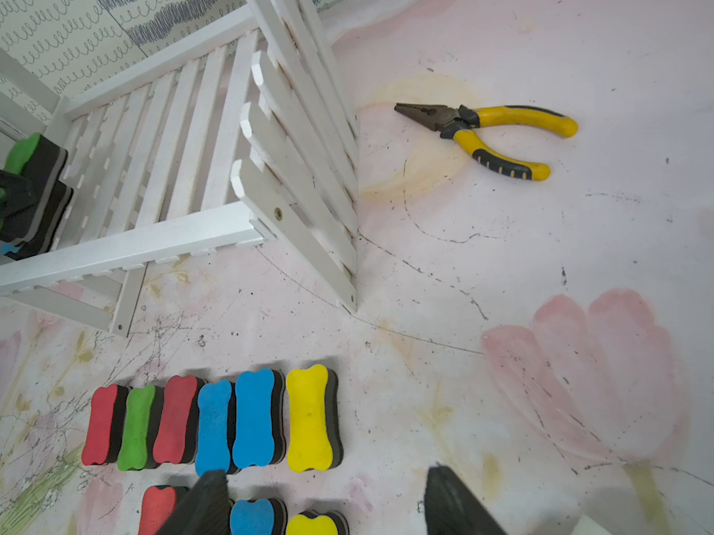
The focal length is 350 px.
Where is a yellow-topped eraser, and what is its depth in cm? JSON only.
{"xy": [311, 386], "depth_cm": 27.2}
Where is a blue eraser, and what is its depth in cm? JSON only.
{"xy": [259, 444], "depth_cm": 27.4}
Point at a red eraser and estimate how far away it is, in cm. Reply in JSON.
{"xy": [103, 442], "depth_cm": 34.2}
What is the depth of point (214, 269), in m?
0.396
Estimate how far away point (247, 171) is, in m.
0.167
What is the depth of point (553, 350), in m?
0.233
